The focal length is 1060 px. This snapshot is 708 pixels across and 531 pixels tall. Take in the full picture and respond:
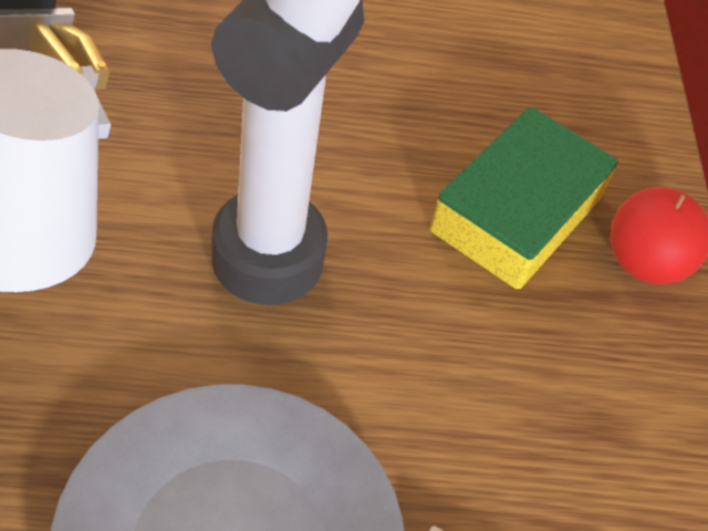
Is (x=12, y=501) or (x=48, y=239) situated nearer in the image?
(x=48, y=239)

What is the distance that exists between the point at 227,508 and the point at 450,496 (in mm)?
120

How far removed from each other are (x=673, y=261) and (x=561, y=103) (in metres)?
0.178

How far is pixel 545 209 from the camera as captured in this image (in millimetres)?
655

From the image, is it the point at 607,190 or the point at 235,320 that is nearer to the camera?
the point at 235,320

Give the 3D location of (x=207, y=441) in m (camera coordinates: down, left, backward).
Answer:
(0.094, 0.078, -0.566)

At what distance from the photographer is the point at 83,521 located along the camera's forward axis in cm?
52.6

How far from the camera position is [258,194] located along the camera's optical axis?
57.3 centimetres

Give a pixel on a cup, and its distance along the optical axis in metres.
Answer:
(9,174), 0.457 metres

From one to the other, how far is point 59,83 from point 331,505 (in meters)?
0.251

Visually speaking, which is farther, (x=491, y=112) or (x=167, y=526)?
(x=491, y=112)

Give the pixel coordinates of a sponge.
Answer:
(522,196)

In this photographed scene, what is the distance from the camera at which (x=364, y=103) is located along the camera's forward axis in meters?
0.744

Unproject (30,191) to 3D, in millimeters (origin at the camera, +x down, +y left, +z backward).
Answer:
(-32, 142, -465)

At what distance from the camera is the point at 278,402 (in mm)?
575

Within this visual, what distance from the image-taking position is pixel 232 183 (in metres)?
0.686

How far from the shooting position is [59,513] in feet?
1.713

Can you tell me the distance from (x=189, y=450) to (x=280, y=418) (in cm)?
5.1

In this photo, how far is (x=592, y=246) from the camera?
69.1 cm
